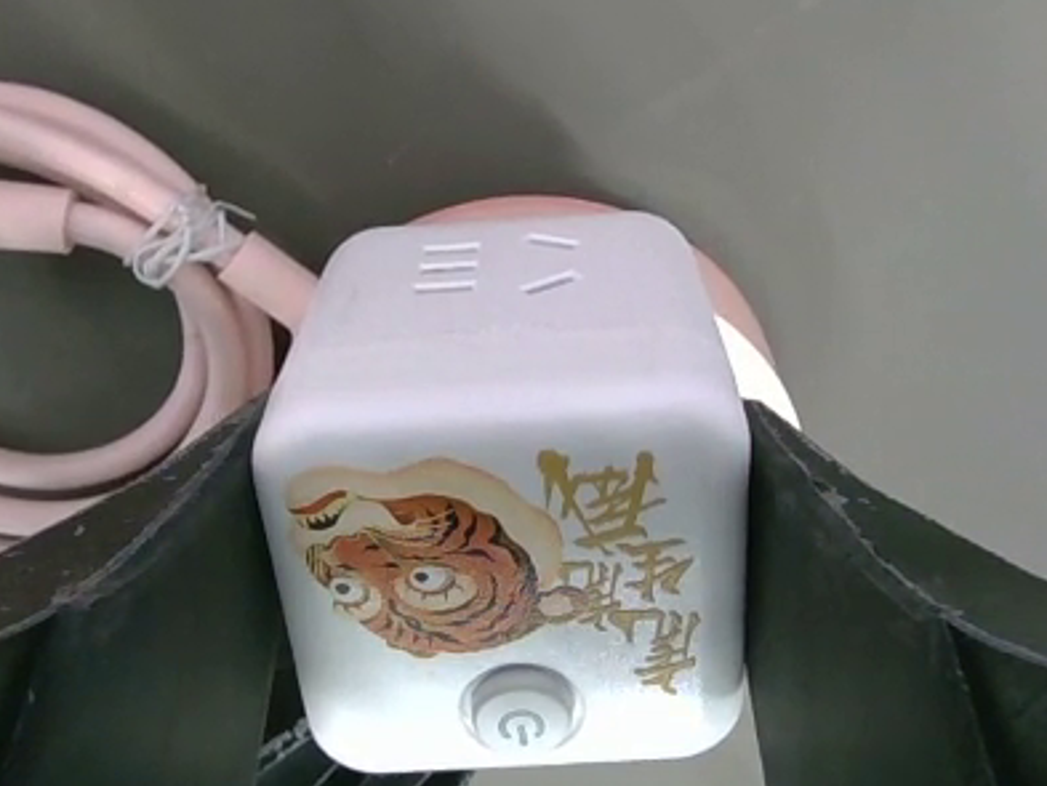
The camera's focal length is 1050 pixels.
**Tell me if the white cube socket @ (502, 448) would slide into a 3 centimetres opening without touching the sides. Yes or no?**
No.

